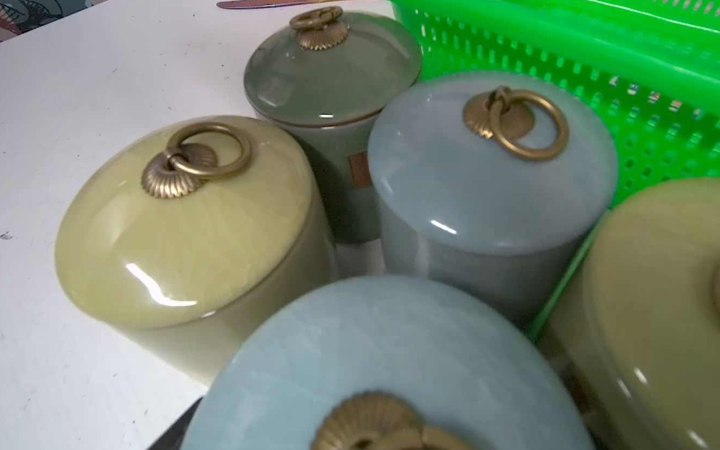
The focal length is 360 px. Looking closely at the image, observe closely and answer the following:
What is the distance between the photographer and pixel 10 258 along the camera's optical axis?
9.17 inches

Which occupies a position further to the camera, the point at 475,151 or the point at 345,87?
the point at 345,87

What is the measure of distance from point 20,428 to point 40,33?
16.83 inches

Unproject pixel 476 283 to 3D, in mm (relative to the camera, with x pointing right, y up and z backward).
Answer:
(36, -16, -110)

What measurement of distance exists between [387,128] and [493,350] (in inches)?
2.99

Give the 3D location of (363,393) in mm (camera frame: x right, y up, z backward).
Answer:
(1, -27, -65)

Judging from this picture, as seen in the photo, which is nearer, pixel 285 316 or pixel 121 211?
pixel 285 316

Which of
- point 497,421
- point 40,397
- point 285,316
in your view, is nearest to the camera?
point 497,421

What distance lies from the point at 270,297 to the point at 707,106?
14.0 centimetres

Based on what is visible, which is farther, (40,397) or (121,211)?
(40,397)

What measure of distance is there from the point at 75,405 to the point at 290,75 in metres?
0.171

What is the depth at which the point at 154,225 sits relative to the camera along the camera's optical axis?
0.105 m

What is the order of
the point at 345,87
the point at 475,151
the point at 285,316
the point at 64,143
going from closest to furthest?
the point at 285,316 < the point at 475,151 < the point at 345,87 < the point at 64,143

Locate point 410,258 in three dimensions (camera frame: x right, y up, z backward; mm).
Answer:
(17, -10, -121)

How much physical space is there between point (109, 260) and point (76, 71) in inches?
14.02

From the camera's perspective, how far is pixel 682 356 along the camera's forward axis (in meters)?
0.072

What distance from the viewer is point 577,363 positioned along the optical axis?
9.4cm

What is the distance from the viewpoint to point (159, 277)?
0.100 metres

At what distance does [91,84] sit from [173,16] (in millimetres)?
121

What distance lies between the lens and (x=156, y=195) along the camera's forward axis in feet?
0.354

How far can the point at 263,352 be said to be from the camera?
76 millimetres

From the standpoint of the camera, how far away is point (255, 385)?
0.233 feet

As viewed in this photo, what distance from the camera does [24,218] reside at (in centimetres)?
25.1
